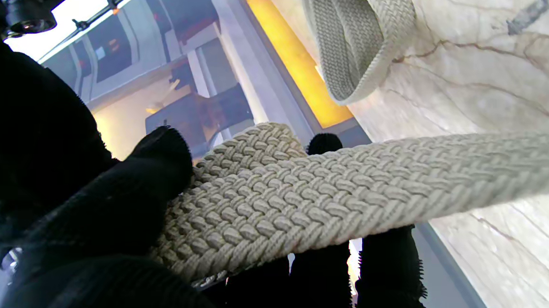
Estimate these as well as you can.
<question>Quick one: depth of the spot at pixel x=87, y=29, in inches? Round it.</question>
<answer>35 in.</answer>
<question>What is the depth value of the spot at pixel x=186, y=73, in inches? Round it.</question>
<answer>27 in.</answer>
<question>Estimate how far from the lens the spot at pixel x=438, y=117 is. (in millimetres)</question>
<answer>255 mm.</answer>
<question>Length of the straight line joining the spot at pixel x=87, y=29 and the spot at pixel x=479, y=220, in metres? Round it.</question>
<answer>1.17 m.</answer>
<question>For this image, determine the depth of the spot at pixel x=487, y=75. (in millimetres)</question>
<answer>179 mm.</answer>
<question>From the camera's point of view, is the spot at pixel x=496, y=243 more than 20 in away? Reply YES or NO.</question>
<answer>NO.</answer>
